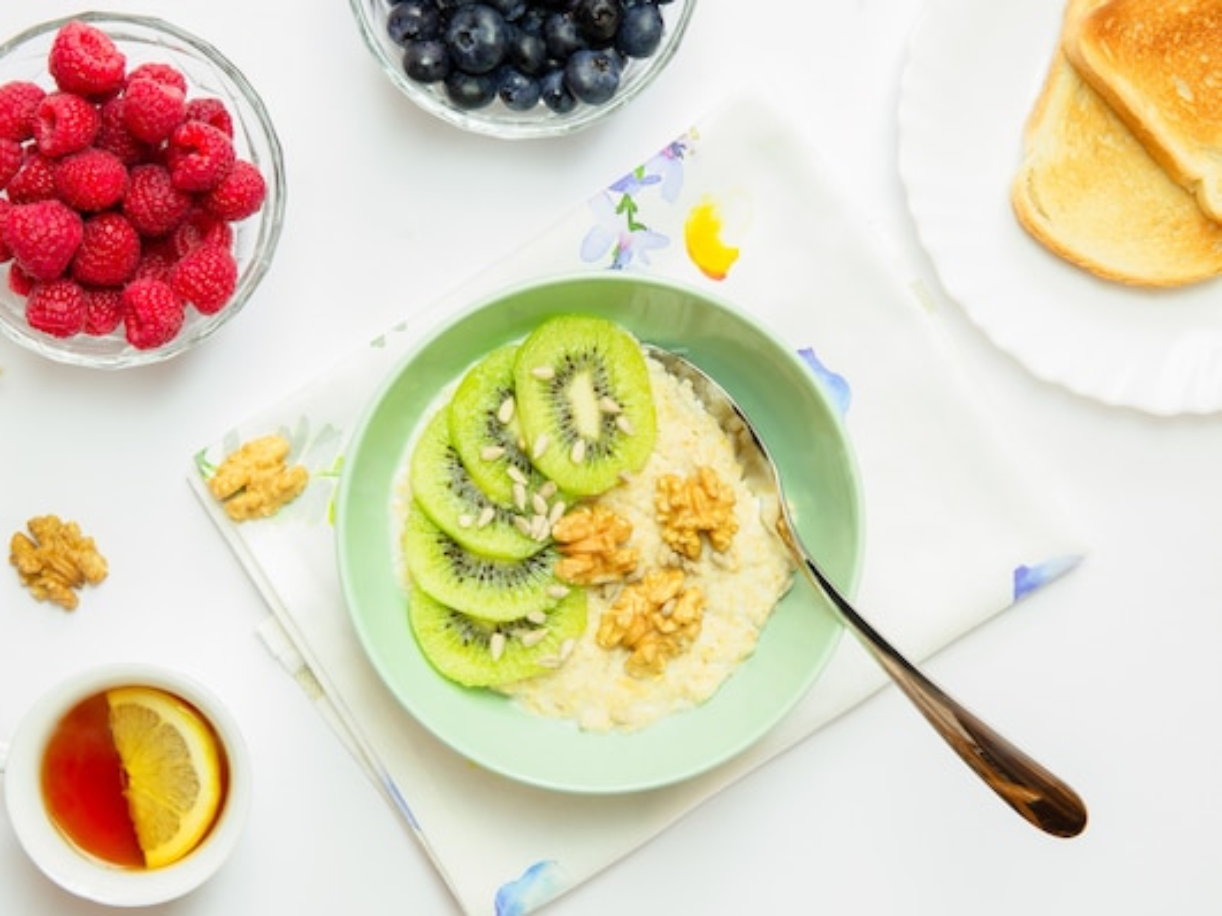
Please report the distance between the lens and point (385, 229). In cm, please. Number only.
71.0

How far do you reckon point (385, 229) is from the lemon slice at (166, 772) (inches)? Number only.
7.6

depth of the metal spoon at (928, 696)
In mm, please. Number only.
644

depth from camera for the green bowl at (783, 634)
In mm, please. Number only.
686

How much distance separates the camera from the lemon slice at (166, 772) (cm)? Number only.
67.9

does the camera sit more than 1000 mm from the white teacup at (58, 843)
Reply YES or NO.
NO

